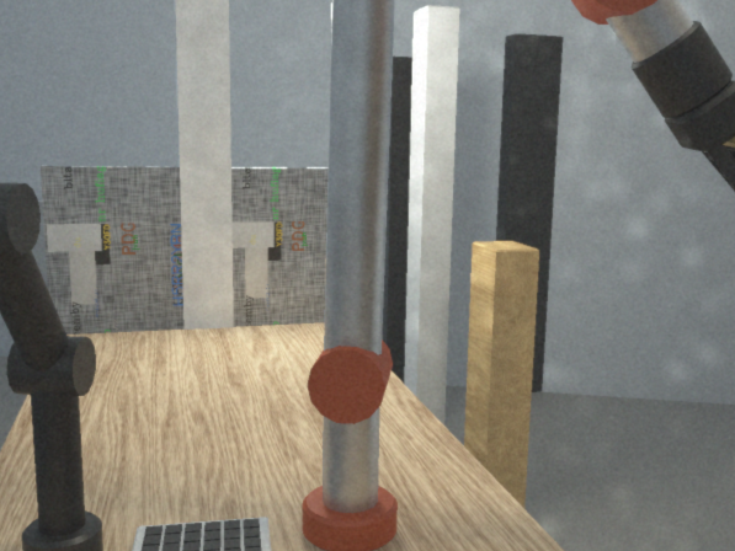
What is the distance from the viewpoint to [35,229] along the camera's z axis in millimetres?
616

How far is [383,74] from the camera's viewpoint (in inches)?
27.99

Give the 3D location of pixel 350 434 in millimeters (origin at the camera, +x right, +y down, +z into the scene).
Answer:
(-17, 155, 764)

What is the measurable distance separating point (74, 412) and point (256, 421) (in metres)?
0.42

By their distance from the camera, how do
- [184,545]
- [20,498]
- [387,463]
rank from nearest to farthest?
[184,545]
[20,498]
[387,463]

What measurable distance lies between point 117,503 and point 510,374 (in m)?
0.98

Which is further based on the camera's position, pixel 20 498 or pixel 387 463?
pixel 387 463

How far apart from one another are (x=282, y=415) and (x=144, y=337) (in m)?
0.52

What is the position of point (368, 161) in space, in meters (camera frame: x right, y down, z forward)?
(0.001, -0.104, 0.718)

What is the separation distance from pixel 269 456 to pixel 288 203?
73.9cm

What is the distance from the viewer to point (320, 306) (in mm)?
1687

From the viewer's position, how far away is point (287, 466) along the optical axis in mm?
968

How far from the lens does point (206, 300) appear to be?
1619mm

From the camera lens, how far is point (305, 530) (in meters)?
0.79

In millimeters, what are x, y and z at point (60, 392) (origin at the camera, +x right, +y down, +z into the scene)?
(-274, 105, 706)

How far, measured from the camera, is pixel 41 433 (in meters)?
0.71

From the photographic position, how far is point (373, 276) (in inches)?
29.22

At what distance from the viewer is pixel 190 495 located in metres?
0.89

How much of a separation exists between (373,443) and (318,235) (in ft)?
3.02

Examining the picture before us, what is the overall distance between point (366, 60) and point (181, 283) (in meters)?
1.00

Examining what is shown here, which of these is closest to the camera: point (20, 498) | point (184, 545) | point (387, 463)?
point (184, 545)
